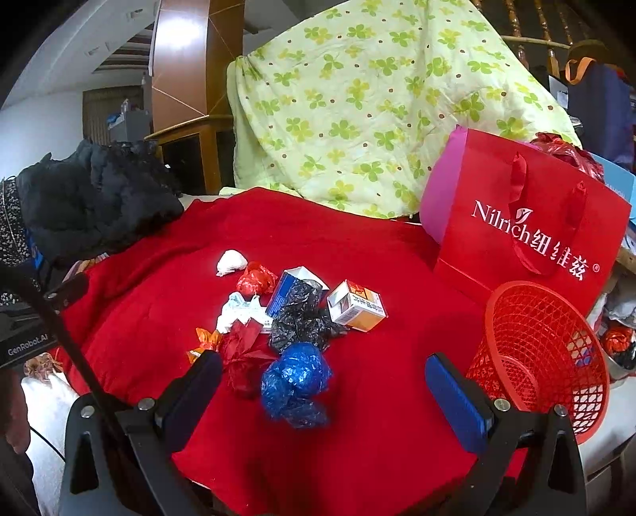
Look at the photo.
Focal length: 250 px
- the red bag ball at x=256, y=278 vs the green-patterned quilt at x=358, y=99, which is further away
- the green-patterned quilt
- In this picture, how far from the camera is the black bag at x=302, y=318? In m, please.
- ~0.337 metres
- what is distance of the blue bag ball at x=296, y=379 to the camera
In m, please.
- ~0.255 metres
- From the camera, how far is the red crumpled wrapper at x=243, y=357? In m, please.
- ~0.312 metres
